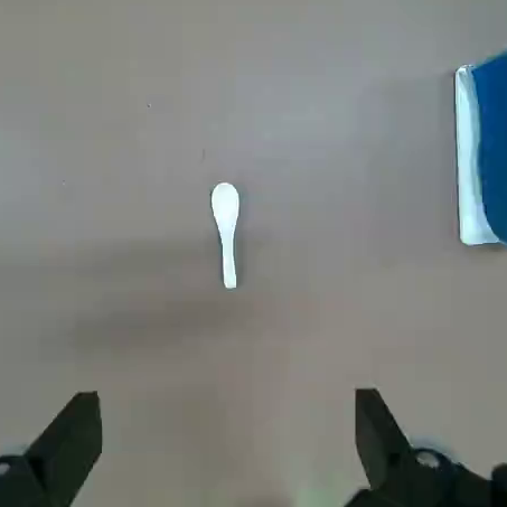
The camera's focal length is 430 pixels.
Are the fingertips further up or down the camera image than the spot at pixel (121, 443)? up
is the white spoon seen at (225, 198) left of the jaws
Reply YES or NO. YES
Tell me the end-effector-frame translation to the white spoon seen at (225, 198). left by 0.034 metres, up by 0.060 metres, forward by 0.443 metres
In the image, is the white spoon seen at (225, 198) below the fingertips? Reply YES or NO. NO
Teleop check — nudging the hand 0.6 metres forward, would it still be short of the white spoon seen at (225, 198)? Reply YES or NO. NO
